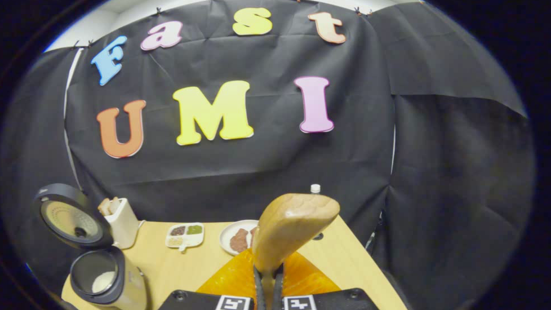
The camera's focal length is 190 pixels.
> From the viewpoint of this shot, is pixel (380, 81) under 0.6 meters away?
no
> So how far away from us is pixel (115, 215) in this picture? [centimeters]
approximately 43.9 centimeters
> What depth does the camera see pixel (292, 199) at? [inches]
approximately 3.4 inches
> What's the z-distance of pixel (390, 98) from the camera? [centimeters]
approximately 82.3 centimeters
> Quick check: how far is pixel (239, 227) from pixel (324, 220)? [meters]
approximately 0.654 meters
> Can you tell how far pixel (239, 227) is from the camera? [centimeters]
approximately 64.1 centimeters
